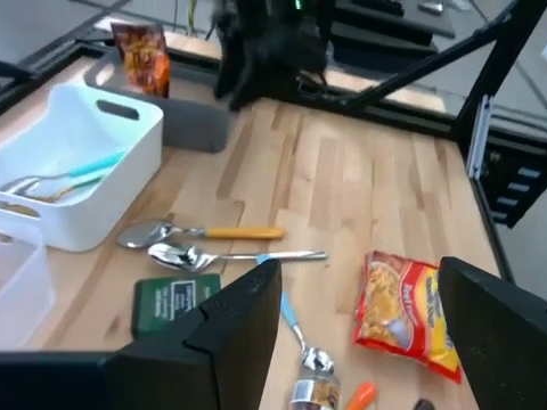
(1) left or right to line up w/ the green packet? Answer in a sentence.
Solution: To grasp the green packet, the jaws have to slide left.
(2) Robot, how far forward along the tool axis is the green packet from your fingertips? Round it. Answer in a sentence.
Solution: The approach-axis offset between the TCP and the green packet is 21 centimetres.
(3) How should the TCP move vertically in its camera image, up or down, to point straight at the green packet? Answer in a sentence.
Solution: From the wrist cam's viewpoint, getting the tool on the green packet means going down.
